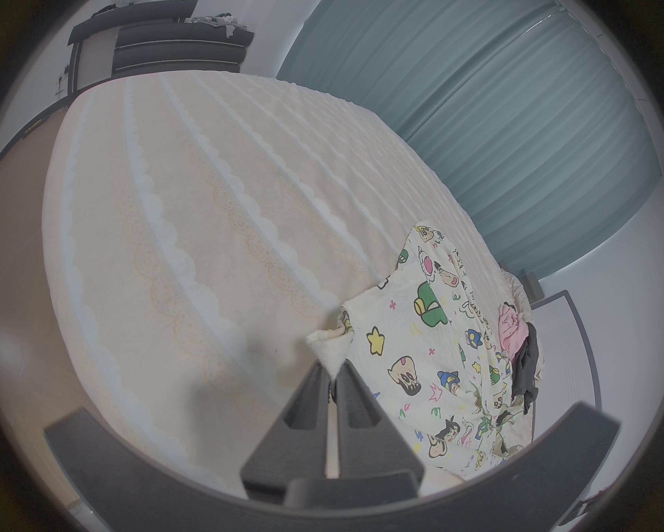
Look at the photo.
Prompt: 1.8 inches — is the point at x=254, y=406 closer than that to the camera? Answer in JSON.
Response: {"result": false}

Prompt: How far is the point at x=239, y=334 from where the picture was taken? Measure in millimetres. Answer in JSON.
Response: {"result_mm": 104}

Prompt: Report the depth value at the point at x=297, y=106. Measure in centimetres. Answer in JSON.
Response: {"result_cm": 34.6}

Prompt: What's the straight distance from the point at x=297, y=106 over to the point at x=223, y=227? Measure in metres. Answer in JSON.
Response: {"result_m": 0.416}

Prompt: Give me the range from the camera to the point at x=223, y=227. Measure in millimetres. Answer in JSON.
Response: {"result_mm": 131}

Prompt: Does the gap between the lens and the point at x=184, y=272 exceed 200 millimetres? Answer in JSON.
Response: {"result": false}

